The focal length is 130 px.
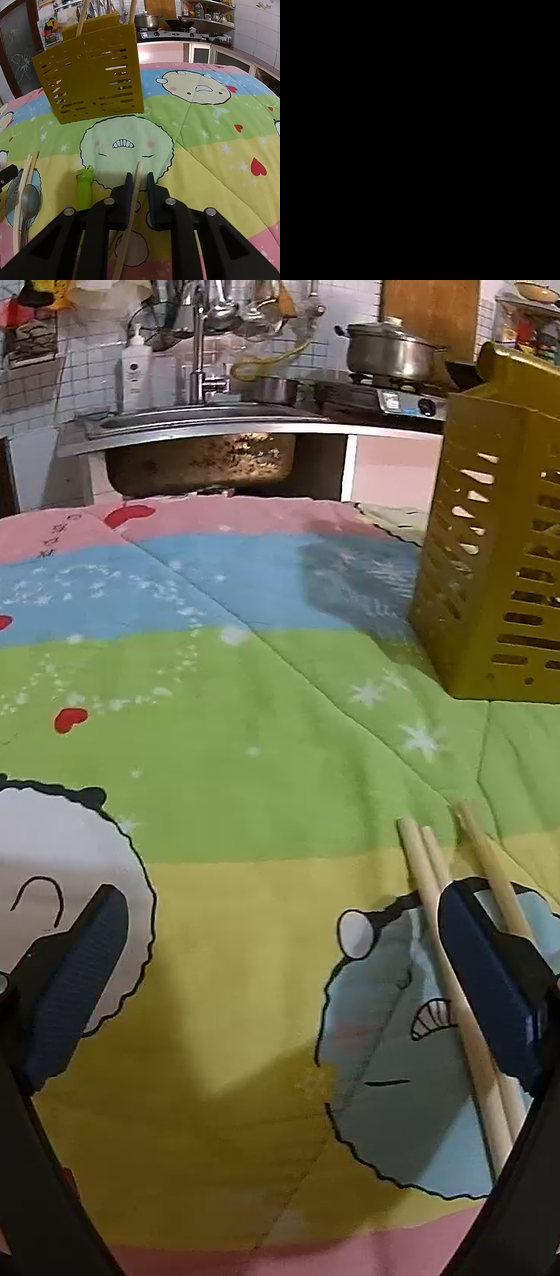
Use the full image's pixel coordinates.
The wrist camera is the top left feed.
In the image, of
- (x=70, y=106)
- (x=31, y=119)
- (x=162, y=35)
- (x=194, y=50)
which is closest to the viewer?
(x=70, y=106)

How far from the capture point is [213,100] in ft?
0.644

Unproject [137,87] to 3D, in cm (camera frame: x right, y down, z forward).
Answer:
(-0.3, -7.2, 17.2)

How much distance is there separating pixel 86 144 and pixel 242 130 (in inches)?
8.44

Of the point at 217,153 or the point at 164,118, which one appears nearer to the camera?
the point at 217,153

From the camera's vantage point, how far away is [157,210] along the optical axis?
2.76 inches

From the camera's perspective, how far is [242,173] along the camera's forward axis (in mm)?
109

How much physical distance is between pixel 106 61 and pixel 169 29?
4.689 feet

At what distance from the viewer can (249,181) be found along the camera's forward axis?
0.334 feet

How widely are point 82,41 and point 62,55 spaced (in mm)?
33

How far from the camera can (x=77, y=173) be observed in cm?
13.0

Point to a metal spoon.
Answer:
(30, 200)

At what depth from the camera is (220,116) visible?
0.554ft

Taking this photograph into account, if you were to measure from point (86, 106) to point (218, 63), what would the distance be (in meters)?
1.539

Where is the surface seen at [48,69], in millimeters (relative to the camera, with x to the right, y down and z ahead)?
(-130, -101, 135)

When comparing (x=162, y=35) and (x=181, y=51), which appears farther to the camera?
(x=181, y=51)

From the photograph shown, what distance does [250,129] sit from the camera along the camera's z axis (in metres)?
0.144

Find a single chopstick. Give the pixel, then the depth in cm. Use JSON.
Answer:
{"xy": [136, 189], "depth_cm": 12.0}

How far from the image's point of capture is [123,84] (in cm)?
16.8
